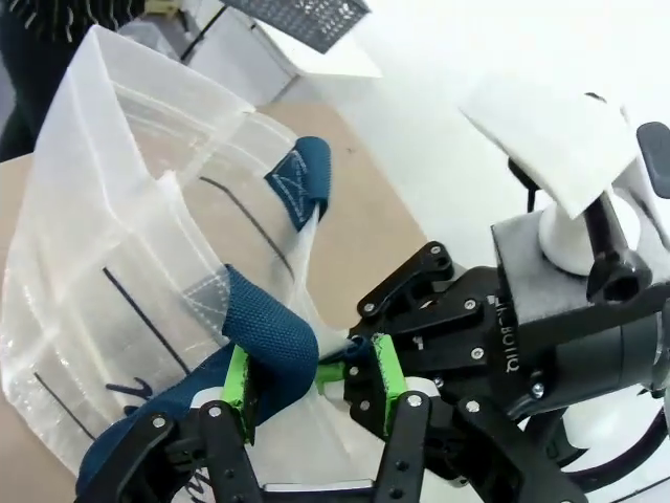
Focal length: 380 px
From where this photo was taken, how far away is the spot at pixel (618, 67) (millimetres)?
844 mm
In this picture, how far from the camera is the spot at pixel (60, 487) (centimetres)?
20.3 cm
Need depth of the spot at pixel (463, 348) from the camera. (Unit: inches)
5.9 in
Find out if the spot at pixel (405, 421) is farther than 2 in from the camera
Yes
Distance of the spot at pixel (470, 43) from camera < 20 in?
No
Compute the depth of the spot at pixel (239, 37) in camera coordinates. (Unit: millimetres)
1499 mm
